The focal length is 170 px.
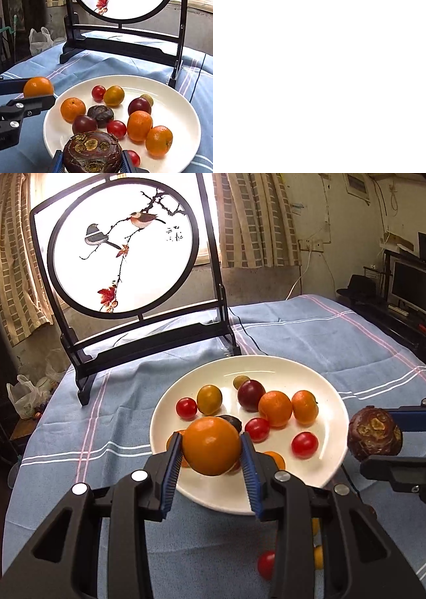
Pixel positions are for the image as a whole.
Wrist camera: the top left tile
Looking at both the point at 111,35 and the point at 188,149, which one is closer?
the point at 188,149

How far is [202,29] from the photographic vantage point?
910mm

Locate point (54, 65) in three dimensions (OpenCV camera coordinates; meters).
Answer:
(-0.158, -0.066, 0.513)

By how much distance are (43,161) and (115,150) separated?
0.176m

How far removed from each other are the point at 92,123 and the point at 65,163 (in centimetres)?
14.8

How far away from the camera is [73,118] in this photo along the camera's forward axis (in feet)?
0.930

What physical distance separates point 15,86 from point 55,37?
147.1 centimetres

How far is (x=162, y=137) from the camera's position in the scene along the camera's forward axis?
0.216 metres

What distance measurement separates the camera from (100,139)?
11.2cm

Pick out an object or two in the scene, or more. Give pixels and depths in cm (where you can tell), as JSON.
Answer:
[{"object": "white plate", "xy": [176, 99], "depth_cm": 31.1}, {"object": "dark brown water chestnut", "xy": [92, 157]}, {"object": "orange fruit", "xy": [38, 86], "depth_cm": 17.2}]

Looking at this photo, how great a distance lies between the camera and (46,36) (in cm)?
121.1

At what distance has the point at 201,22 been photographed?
894 mm

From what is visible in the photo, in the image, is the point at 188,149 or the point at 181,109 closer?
the point at 188,149

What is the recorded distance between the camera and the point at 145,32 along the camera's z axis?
16.83 inches

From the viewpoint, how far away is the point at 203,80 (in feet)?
1.390

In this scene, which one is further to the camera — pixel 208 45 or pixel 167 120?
pixel 208 45

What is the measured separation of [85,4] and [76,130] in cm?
37.0

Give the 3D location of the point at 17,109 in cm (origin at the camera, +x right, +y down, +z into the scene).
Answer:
(-7.3, 1.7, 12.8)
